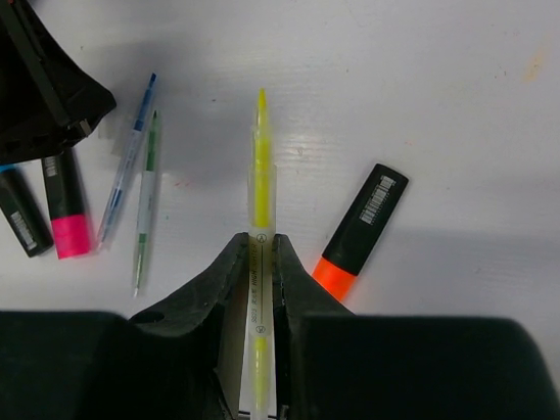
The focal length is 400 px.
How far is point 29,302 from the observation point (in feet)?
1.130

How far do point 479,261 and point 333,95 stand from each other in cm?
14.6

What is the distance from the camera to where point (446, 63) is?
25.5 cm

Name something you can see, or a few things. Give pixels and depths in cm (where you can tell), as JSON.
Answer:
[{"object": "white worktop", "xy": [452, 74], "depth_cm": 25.5}, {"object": "thin yellow plastic pen", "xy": [260, 146]}]

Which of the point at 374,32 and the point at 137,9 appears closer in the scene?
the point at 374,32

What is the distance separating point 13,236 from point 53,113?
18.7cm

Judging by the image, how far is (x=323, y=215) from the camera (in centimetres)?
28.1

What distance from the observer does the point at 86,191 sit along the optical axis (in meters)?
0.323

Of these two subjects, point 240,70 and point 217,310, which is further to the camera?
point 240,70

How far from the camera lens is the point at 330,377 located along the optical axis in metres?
0.031

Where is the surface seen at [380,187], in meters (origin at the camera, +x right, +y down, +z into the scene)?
(0.065, -0.015, 0.260)

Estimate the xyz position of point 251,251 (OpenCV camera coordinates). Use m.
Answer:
(-0.009, 0.013, 0.127)

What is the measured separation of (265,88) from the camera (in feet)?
0.930

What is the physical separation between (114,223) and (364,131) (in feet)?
0.674

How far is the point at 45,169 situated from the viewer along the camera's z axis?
31.5 centimetres

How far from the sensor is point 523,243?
10.01 inches

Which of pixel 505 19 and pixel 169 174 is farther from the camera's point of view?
pixel 169 174

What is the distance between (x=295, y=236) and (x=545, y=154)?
0.168 meters
